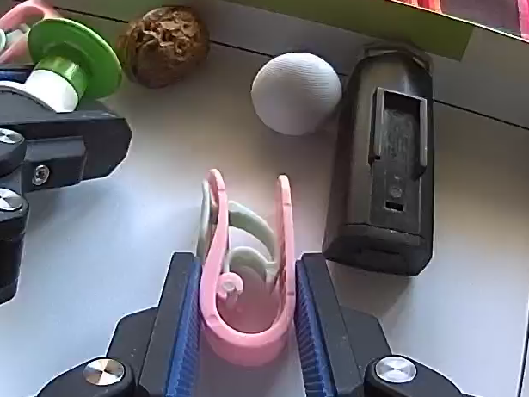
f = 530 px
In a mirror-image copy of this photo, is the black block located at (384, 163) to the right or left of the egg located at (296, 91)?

Left

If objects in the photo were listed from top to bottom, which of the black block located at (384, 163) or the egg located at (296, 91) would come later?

The black block

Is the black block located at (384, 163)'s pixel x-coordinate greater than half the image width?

Yes

